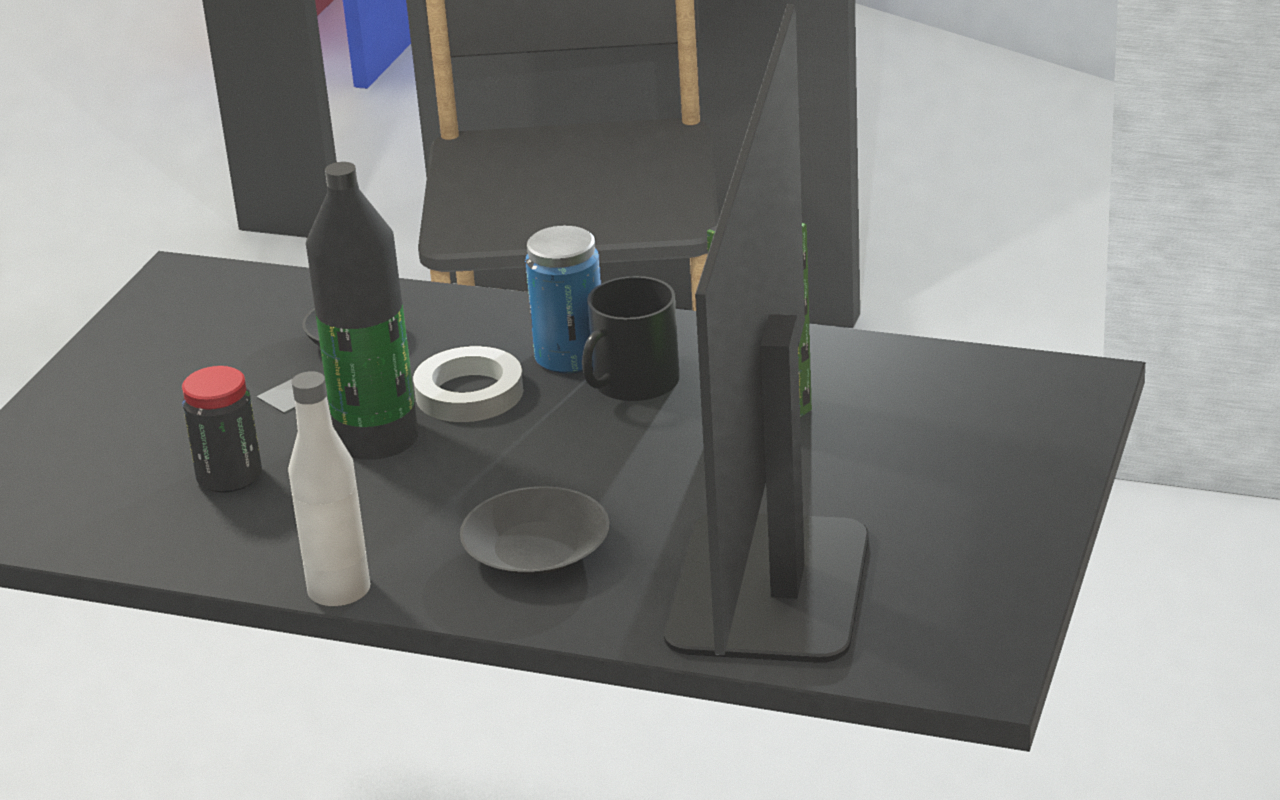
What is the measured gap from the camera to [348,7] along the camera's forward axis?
5.217 m

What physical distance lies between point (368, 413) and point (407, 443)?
62mm

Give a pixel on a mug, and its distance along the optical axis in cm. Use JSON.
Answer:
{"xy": [632, 339], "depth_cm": 265.5}

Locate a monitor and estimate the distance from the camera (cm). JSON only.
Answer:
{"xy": [761, 420], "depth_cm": 226.3}

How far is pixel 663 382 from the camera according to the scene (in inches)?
106.07

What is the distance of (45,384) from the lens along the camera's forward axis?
2.796 m

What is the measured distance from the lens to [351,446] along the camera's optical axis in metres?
2.624

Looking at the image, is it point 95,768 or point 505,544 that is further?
point 95,768

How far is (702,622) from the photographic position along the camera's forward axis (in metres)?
2.339

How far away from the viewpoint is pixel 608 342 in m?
2.666

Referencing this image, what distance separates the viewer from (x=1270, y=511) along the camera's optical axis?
3819 mm

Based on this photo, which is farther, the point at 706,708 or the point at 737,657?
the point at 706,708

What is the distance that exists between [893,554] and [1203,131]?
1.369 m

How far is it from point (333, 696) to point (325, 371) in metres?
1.074

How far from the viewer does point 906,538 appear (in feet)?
8.040

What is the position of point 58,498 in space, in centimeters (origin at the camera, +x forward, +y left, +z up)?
(260.0, 59.0, -10.0)

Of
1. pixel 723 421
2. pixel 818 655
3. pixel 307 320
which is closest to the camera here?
pixel 723 421

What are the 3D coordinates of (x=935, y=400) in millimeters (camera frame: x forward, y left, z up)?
(2659, -307, -1)

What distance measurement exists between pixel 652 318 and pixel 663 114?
1649 mm
